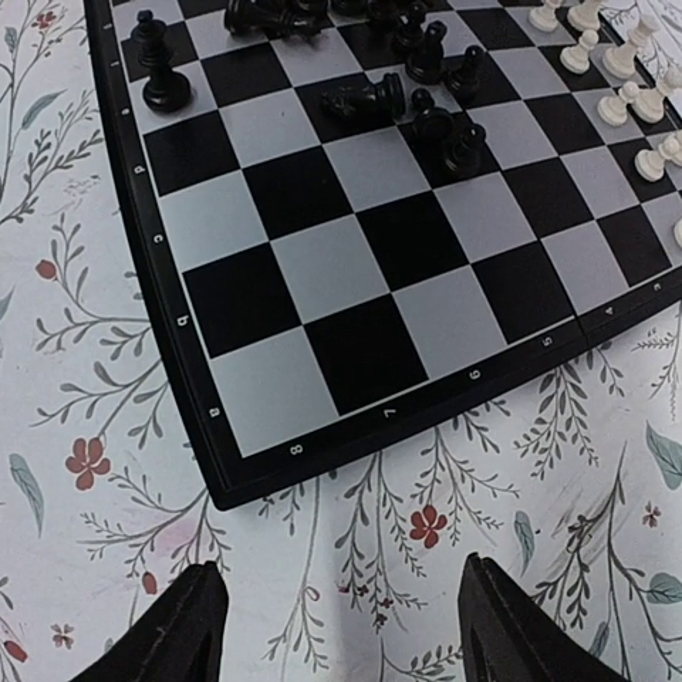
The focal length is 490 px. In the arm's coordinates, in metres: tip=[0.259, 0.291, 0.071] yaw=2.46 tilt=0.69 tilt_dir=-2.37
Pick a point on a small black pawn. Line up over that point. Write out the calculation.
Small black pawn: at (462, 81)
Going straight down, the gripper lands at: (321, 537)
Offset right in the picture ≈ 0.061 m
Offset up in the picture ≈ 0.176 m
Picture right, in the arm's axes = (cos(yaw), sin(yaw)) = (cos(2.46), sin(2.46)) = (-0.777, 0.630)
Picture up, in the arm's axes = (-sin(yaw), cos(yaw)) = (-0.630, -0.777)
Move = offset right × picture right + offset up × picture up = 0.061 × (-0.777, 0.630) + 0.176 × (-0.630, -0.777) = (-0.158, -0.098) m
Target = tip + move = (0.259, 0.291) + (-0.158, -0.098) = (0.101, 0.193) m
Length of the move = √((-0.158)² + (-0.098)²) = 0.186 m
Lined up to begin with (within 0.02 m)? 0.186 ≥ 0.02, so no
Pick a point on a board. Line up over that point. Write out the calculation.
Board: at (345, 297)
Going straight down, the gripper lands at: (321, 537)
Offset right in the picture ≈ 0.008 m
Offset up in the picture ≈ 0.080 m
Picture right, in the arm's axes = (cos(yaw), sin(yaw)) = (cos(2.46), sin(2.46)) = (-0.777, 0.630)
Picture up, in the arm's axes = (-sin(yaw), cos(yaw)) = (-0.630, -0.777)
Move = offset right × picture right + offset up × picture up = 0.008 × (-0.777, 0.630) + 0.080 × (-0.630, -0.777) = (-0.057, -0.057) m
Target = tip + move = (0.259, 0.291) + (-0.057, -0.057) = (0.202, 0.234) m
Length of the move = √((-0.057)² + (-0.057)²) = 0.081 m
Lined up to begin with (within 0.02 m)? 0.081 ≥ 0.02, so no
